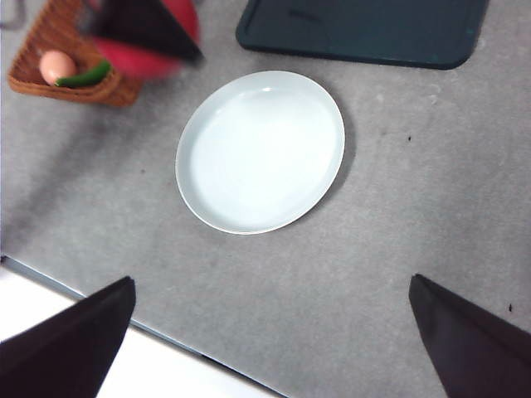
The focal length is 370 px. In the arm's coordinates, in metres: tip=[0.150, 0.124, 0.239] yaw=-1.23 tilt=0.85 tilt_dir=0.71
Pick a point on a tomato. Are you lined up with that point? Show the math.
Tomato: pixel (137, 58)
Going straight down, the gripper lands at: (371, 333)
Error right in the picture ≈ -0.123 m
Error up in the picture ≈ 0.176 m
Picture right, in the arm's axes = (cos(yaw), sin(yaw)) = (cos(-1.23), sin(-1.23)) = (0.334, -0.942)
Picture up, in the arm's axes = (-sin(yaw), cos(yaw)) = (0.942, 0.334)
Move = error right × picture right + error up × picture up = -0.123 × (0.334, -0.942) + 0.176 × (0.942, 0.334) = (0.125, 0.175) m
Goal = tip + move = (0.150, 0.124) + (0.125, 0.175) = (0.275, 0.299) m
Distance to move = √(0.125² + 0.175²) = 0.215 m
Lined up (within 0.02 m)? 0.215 ≥ 0.02, so no
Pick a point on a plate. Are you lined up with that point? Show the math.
Plate: pixel (261, 151)
Going straight down, the gripper lands at: (371, 333)
Error right in the picture ≈ -0.096 m
Error up in the picture ≈ 0.185 m
Picture right, in the arm's axes = (cos(yaw), sin(yaw)) = (cos(-1.23), sin(-1.23)) = (0.334, -0.942)
Picture up, in the arm's axes = (-sin(yaw), cos(yaw)) = (0.942, 0.334)
Move = error right × picture right + error up × picture up = -0.096 × (0.334, -0.942) + 0.185 × (0.942, 0.334) = (0.142, 0.152) m
Goal = tip + move = (0.150, 0.124) + (0.142, 0.152) = (0.292, 0.276) m
Distance to move = √(0.142² + 0.152²) = 0.208 m
Lined up (within 0.02 m)? 0.208 ≥ 0.02, so no
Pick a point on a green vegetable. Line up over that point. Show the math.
Green vegetable: pixel (84, 76)
Going straight down, the gripper lands at: (371, 333)
Error right in the picture ≈ -0.307 m
Error up in the picture ≈ 0.298 m
Picture right, in the arm's axes = (cos(yaw), sin(yaw)) = (cos(-1.23), sin(-1.23)) = (0.334, -0.942)
Picture up, in the arm's axes = (-sin(yaw), cos(yaw)) = (0.942, 0.334)
Move = error right × picture right + error up × picture up = -0.307 × (0.334, -0.942) + 0.298 × (0.942, 0.334) = (0.178, 0.389) m
Goal = tip + move = (0.150, 0.124) + (0.178, 0.389) = (0.328, 0.513) m
Distance to move = √(0.178² + 0.389²) = 0.428 m
Lined up to begin with (within 0.02 m)? 0.428 ≥ 0.02, so no
